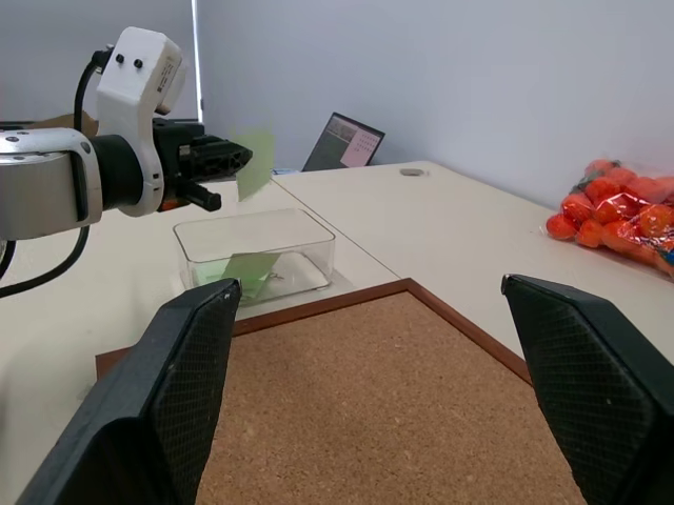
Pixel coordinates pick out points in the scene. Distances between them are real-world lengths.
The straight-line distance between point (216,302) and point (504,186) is 88.8 cm.
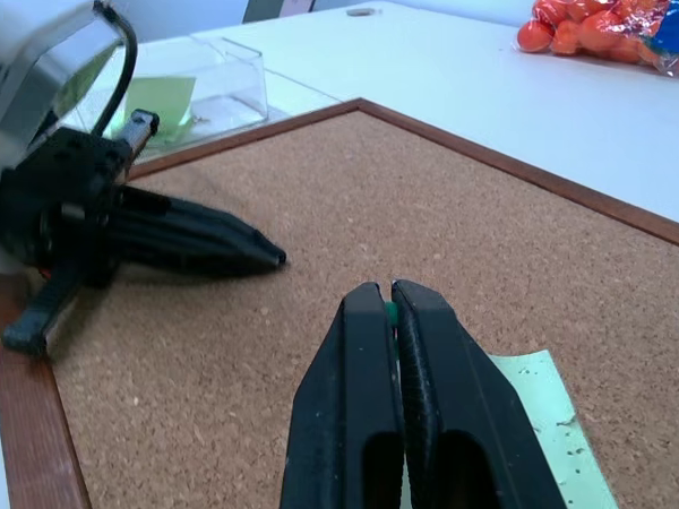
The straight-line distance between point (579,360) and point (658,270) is 7.4 cm.
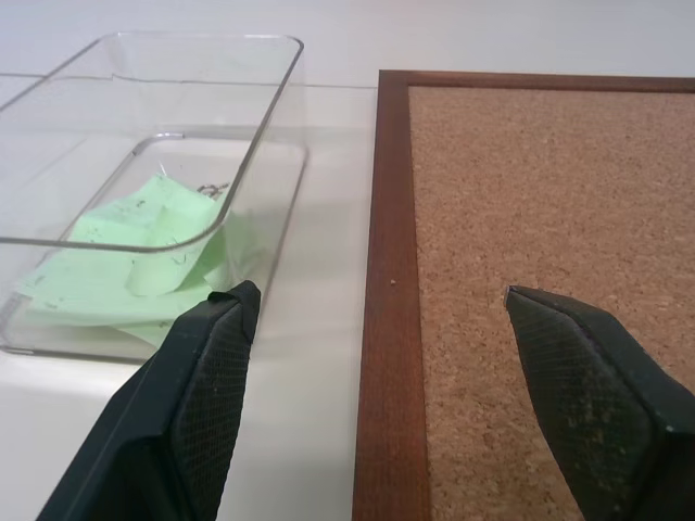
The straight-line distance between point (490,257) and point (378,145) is 9.7 cm.
